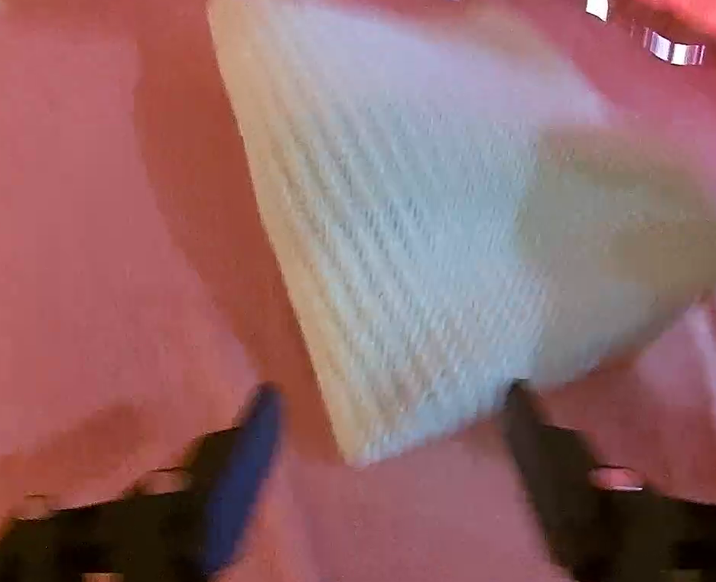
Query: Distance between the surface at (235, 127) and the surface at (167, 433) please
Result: approximately 0.176 meters
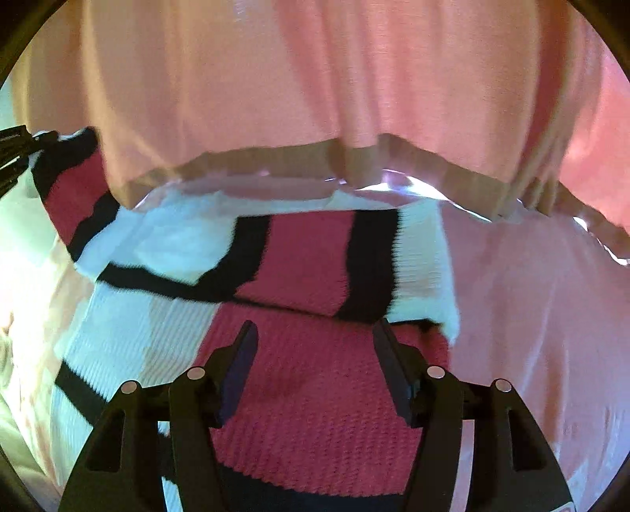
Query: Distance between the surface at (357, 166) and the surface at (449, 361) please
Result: approximately 0.289 meters
